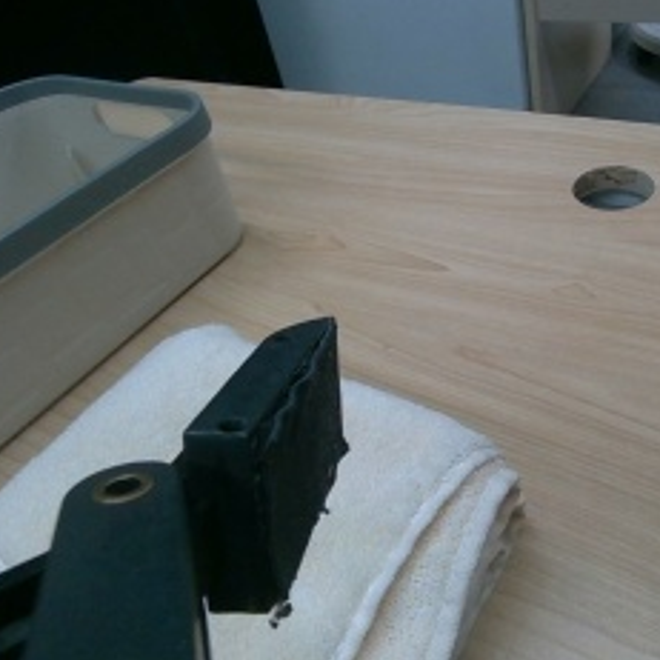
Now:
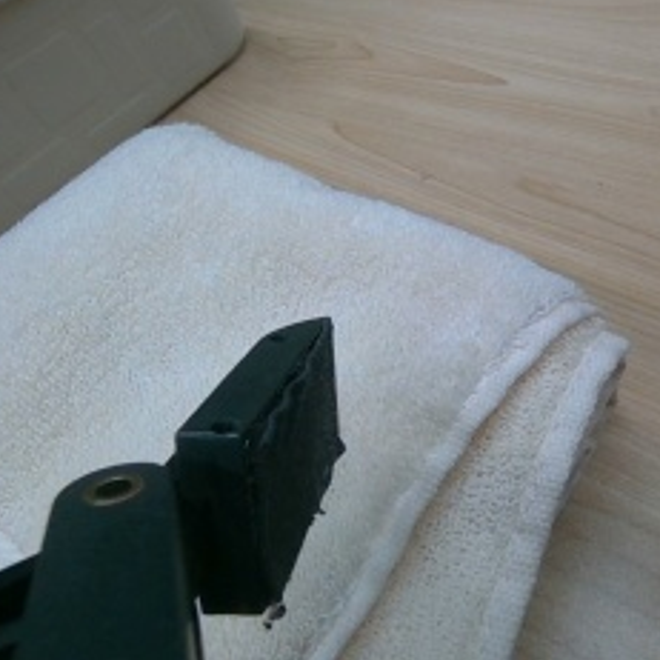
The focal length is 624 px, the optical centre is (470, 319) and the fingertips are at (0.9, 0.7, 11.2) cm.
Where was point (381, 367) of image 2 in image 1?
[356, 498]
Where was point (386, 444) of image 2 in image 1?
[361, 550]
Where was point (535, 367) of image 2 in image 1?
[456, 494]
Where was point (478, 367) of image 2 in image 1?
[419, 496]
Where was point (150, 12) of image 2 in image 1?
[173, 225]
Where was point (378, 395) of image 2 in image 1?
[355, 518]
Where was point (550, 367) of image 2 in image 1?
[465, 493]
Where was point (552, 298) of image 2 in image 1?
[467, 448]
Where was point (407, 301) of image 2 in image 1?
[372, 453]
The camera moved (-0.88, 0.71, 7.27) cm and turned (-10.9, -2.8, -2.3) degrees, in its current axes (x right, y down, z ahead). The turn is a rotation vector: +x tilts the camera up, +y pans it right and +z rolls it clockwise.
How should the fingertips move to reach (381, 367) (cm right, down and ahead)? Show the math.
In image 1: (356, 498)
Lens distortion: small
Corrected for the turn = (356, 498) rotated by (10.9, 2.8, 2.3) degrees = (386, 370)
Parallax in x = 386 - 381 = 5 px, too small to triangulate
Depth ≈ 12.4 cm
Right of the camera = (x - centre x) * depth / focal length = (381 - 470) * 12.4 / 624 = -1.8 cm
Down from the camera = (y - centre y) * depth / focal length = (367 - 319) * 12.4 / 624 = 1.0 cm
From the fingertips = (right, down, depth) - fingertips = (-1.8, 1.0, 12.4) - (0.9, 0.7, 11.2) = (-2.7, 0.3, 1.2) cm
Between the fingers? maybe
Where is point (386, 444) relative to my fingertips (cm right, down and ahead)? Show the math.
In image 1: (361, 550)
Lens distortion: small
Corrected for the turn = (361, 550) rotated by (10.9, 2.8, 2.3) degrees = (390, 418)
Parallax in y = 418 - 444 = -26 px
Pixels from centre = 418 - 319 = 99 px
Depth = (focal length * move down - pixels from centre * move ahead) / parallax = (624 * 0.71 - 99 * 7.27) / (-26) = (443.04 - 719.73) / (-26) = -276.69 / (-26) = 10.6 cm
Right of the camera = (x - centre x) * depth / focal length = (386 - 470) * 10.6 / 624 = -1.4 cm
Down from the camera = (y - centre y) * depth / focal length = (444 - 319) * 10.6 / 624 = 2.1 cm
From the fingertips = (right, down, depth) - fingertips = (-1.4, 2.1, 10.6) - (0.9, 0.7, 11.2) = (-2.3, 1.4, -0.6) cm
Between the fingers? maybe
